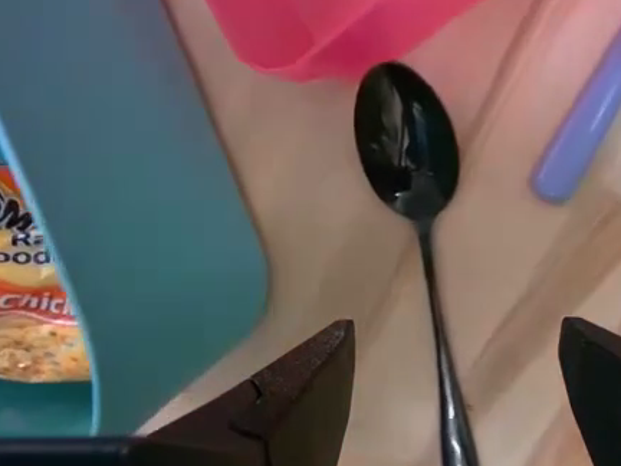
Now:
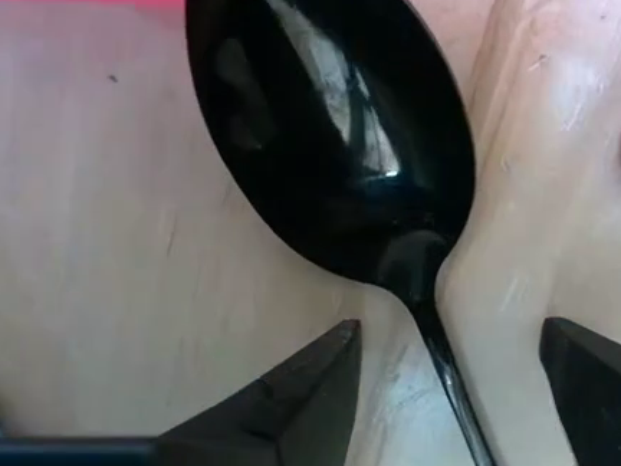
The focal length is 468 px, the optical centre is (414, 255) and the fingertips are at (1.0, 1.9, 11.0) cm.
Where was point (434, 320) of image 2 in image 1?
[428, 249]
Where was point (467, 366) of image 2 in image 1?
[441, 283]
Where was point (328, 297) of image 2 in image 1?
[380, 226]
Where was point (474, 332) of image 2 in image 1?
[446, 258]
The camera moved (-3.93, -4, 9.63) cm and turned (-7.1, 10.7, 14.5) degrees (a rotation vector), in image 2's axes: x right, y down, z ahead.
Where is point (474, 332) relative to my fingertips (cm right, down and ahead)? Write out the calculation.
Same point in image 1: (446, 258)
Lens distortion: small
Corrected for the turn = (446, 258) rotated by (7.1, -10.7, -14.5) degrees = (351, 203)
Shift in y = 203 - 332 = -129 px
Pixels from centre = 203 - 255 = -52 px
Depth = (focal length × move down - pixels from centre × move ahead) / shift = (468 × (-4) - (-52) × 9.63) / (-129) = (-1872 - (-500.76)) / (-129) = -1371.24 / (-129) = 10.6 cm
Right of the camera = (x - centre x) × depth / focal length = (474 - 414) × 10.6 / 468 = 1.4 cm
Down from the camera = (y - centre y) × depth / focal length = (332 - 255) × 10.6 / 468 = 1.7 cm
From the fingertips = (right, down, depth) - fingertips = (1.4, 1.7, 10.6) - (1.0, 1.9, 11.0) = (0.4, -0.2, -0.4) cm
Between the fingers? yes
